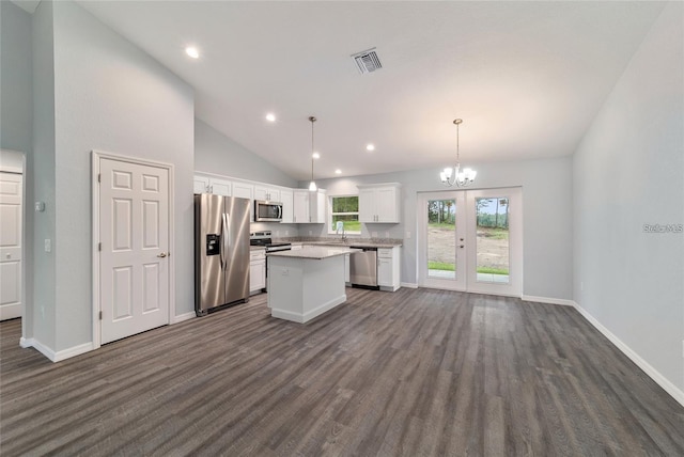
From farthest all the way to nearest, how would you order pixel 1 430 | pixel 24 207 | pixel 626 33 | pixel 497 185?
pixel 497 185, pixel 24 207, pixel 626 33, pixel 1 430

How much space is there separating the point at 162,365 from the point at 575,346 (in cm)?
438

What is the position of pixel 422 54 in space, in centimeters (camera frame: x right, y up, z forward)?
(87, 188, 290)

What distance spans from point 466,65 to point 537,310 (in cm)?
386

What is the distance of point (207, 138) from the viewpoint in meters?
5.07

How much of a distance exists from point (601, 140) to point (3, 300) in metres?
8.27

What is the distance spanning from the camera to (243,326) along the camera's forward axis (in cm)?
358

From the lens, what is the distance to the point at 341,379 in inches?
92.8

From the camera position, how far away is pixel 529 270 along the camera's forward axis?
4922 millimetres

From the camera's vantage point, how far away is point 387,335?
131 inches

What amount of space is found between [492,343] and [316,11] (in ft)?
13.1

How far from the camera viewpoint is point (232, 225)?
4.35 meters

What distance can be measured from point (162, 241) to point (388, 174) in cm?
462

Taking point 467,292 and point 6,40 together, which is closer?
point 6,40

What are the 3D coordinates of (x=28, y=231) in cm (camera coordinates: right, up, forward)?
(-348, -3, 297)

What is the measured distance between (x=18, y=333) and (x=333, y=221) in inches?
217

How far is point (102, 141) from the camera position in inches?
118

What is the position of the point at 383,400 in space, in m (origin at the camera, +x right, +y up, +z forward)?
(0.32, -1.33, 2.07)

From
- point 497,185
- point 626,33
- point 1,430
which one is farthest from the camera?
point 497,185

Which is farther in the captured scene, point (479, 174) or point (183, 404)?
point (479, 174)

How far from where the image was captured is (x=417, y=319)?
388 centimetres

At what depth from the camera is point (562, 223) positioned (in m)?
4.69

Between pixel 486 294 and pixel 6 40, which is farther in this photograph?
pixel 486 294
